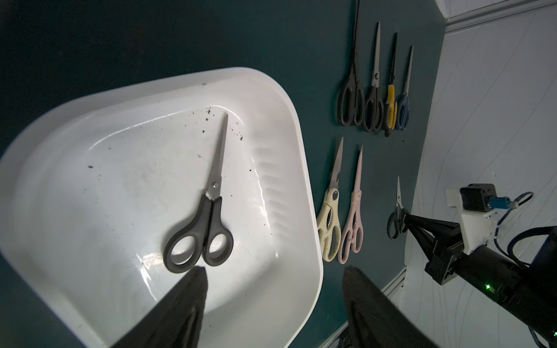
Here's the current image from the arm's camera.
The scene depth at the large black scissors at x=351, y=96 is 28.2 cm.
Before approaching the large black scissors at x=351, y=96, the arm must first move 10.8 cm to the right and 4.9 cm up.
To line the gripper up with the blue scissors at x=403, y=112, it should move 26.6 cm to the right and 0.3 cm up.
The along-axis distance from the fingertips to the blue scissors at x=403, y=112 works out to 34.9 cm.
